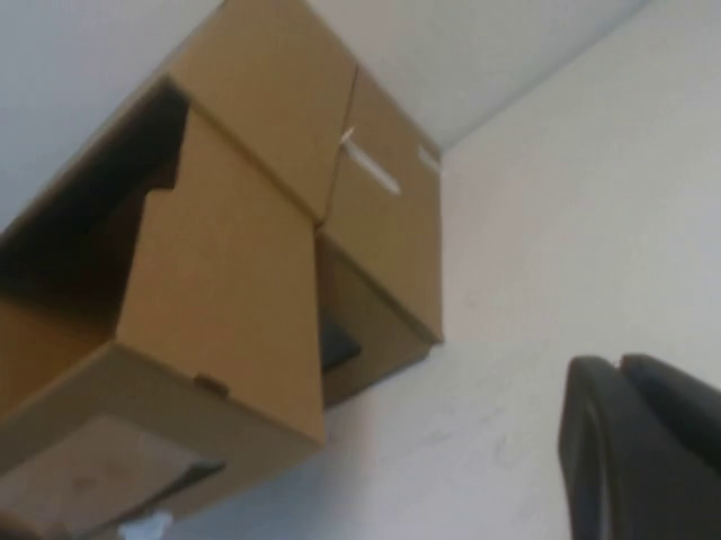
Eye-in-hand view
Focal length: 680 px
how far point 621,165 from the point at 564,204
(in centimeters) 4.9
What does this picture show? It shows open brown cardboard boxes beside a plain whitish surface, with a dark object at the lower right edge.
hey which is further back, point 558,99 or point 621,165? point 558,99
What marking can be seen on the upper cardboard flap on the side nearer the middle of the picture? A pale, whitish strip
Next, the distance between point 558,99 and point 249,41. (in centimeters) 31.3
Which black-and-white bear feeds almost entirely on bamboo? The giant panda
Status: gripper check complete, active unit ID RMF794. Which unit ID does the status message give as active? The active unit ID is RMF794.
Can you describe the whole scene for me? Brown cardboard boxes with their flaps open sit on the left side of a tilted view, resting on or against a pale, plain surface. The right side is mostly empty, apart from a dark, rounded object poking in at the lower right corner. The picture is slightly blurry.
